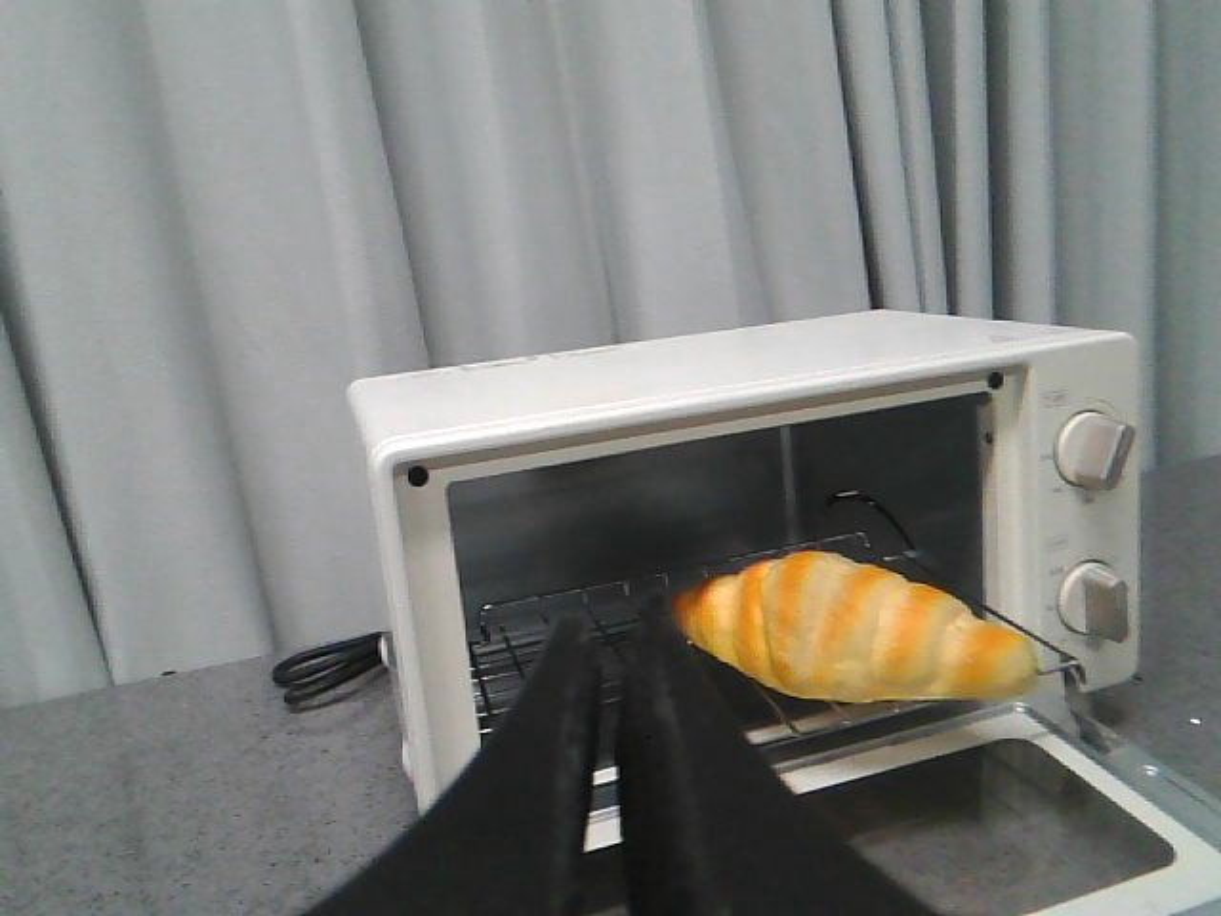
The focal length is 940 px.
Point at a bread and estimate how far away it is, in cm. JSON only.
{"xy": [821, 624], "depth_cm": 38.1}
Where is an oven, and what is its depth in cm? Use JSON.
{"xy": [956, 453], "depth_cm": 47.8}
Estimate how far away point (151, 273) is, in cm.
61.5
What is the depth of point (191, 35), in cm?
62.0
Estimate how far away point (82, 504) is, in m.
0.619
